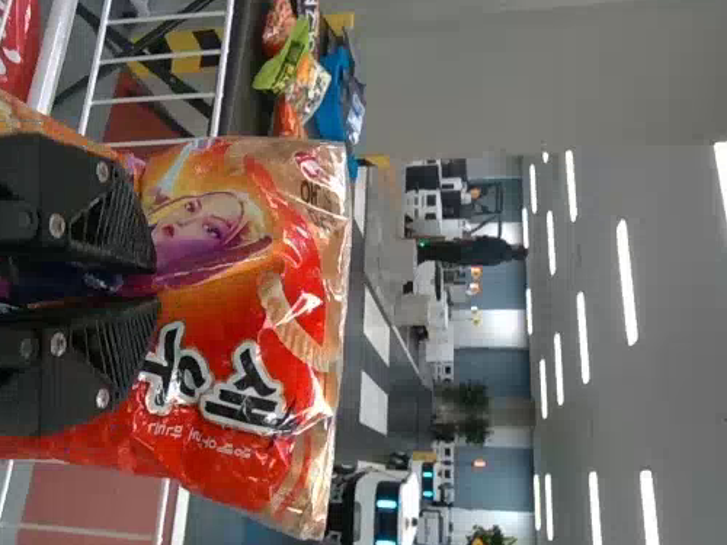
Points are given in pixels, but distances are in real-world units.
Tell me the distance between point (429, 19) and point (575, 87).
approximately 57 cm
Estimate how far from the lens point (358, 285) is.
approximately 576 cm
Please tell me the depth of point (659, 105) as seen from the camera.
approximately 197 cm
Of point (429, 19) and point (236, 12), which is a longer way from the camera?
point (429, 19)
In this picture, how far from the camera is point (487, 29)?
approximately 175 cm
depth from camera for point (575, 87)
approximately 193 cm
How far off is point (390, 537) from whoever took this picture?
approximately 376 cm
Distance from point (659, 105) to point (487, 29)?
approximately 69 cm
